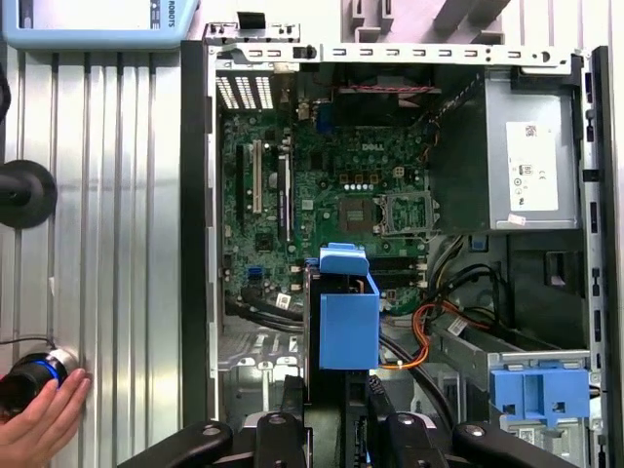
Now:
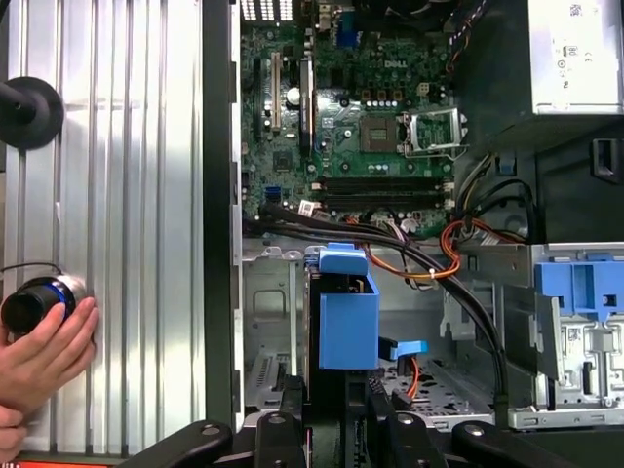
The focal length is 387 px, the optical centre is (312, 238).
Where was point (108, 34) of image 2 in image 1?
[100, 117]
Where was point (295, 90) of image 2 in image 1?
[276, 175]
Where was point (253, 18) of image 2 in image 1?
[235, 106]
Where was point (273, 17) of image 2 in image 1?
[255, 105]
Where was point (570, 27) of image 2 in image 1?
[526, 147]
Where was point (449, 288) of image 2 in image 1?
[418, 377]
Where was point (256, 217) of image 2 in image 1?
[239, 298]
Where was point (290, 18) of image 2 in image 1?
[271, 106]
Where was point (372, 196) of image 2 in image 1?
hidden
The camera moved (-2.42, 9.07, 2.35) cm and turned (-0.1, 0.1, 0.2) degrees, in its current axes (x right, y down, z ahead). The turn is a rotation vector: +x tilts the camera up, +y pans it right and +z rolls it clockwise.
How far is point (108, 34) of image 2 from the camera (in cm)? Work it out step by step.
In image 1: (100, 117)
Lens distortion: small
Without the rotation = (100, 117) rotated by (0.1, -0.1, -0.2) degrees = (99, 117)
Parallax in y = 117 - 34 = 83 px
Pixels from centre = 117 - 238 = -121 px
Depth = (focal length * move down - pixels from centre * move ahead) / parallax = (387 * 9.07 - (-121) * 2.35) / 83 = (3510.09 - (-284.35)) / 83 = 3794.44 / 83 = 45.7 cm
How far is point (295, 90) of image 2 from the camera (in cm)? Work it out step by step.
In image 1: (276, 175)
Lens distortion: small
Without the rotation = (276, 175) rotated by (0.1, -0.1, -0.2) degrees = (275, 174)
Parallax in y = 174 - 90 = 84 px
Pixels from centre = 174 - 238 = -64 px
Depth = (focal length * move down - pixels from centre * move ahead) / parallax = (387 * 9.07 - (-64) * 2.35) / 84 = (3510.09 - (-150.4)) / 84 = 3660.49 / 84 = 43.6 cm
